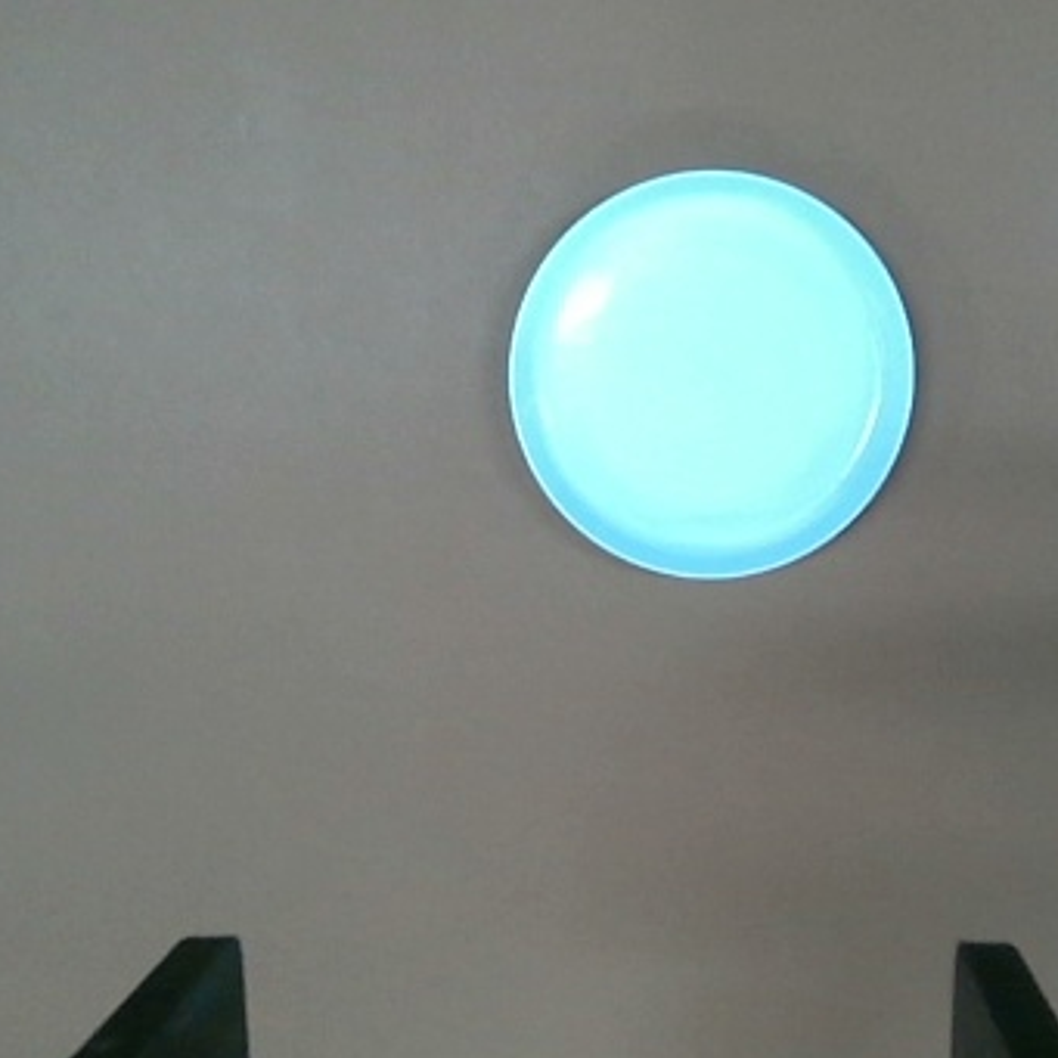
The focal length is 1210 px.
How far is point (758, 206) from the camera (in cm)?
54.4
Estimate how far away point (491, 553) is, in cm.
58.4
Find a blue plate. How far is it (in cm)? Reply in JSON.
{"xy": [708, 339], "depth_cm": 56.1}
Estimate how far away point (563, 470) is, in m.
0.57
